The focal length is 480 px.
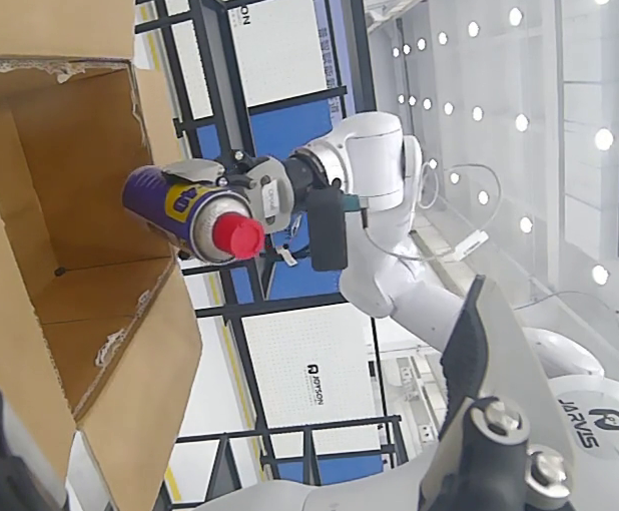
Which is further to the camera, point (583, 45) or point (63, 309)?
point (583, 45)

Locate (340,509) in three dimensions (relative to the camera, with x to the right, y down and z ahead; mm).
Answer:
(36, 296, 560)

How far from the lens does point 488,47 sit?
585.5 cm

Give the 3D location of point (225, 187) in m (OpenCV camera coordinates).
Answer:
(-0.071, -0.057, 0.403)

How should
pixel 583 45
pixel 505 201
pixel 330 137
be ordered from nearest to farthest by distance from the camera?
pixel 330 137, pixel 583 45, pixel 505 201

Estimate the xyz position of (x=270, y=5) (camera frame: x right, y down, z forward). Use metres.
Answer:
(-0.240, -1.581, 3.022)

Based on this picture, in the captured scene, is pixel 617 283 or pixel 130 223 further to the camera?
pixel 617 283

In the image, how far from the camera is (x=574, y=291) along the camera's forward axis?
17.561ft

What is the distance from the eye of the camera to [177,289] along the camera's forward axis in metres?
0.54

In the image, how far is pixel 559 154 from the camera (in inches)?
208.51

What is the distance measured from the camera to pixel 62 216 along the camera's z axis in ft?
1.76

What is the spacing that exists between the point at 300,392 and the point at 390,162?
11.606 ft

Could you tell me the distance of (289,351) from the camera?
3.75 metres

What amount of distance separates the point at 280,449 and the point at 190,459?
151.5cm

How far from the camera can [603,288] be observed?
5.11 metres

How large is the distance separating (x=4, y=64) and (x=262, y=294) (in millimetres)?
1074

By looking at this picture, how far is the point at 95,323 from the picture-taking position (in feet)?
1.39

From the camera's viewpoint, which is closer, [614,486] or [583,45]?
[614,486]

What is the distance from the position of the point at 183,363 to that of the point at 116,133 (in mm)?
265

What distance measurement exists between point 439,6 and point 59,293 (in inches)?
267.64

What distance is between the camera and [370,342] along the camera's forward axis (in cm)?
387.2

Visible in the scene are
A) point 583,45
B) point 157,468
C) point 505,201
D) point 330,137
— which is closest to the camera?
point 157,468

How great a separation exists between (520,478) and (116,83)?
525mm
